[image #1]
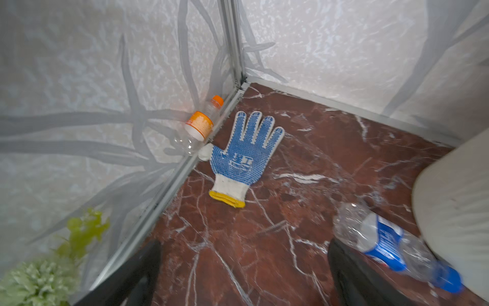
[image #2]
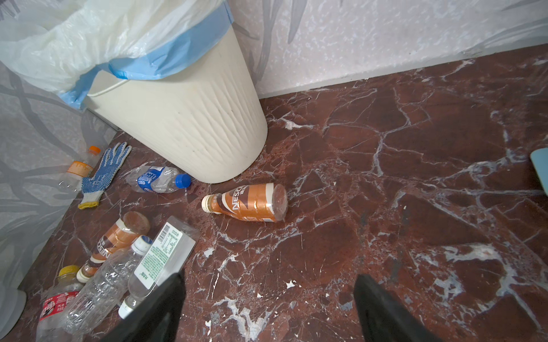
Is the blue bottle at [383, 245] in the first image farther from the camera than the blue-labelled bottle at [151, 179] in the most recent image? nope
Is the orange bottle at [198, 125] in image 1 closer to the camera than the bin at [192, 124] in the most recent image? nope
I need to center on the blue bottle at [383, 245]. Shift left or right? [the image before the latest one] right
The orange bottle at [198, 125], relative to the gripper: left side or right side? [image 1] left
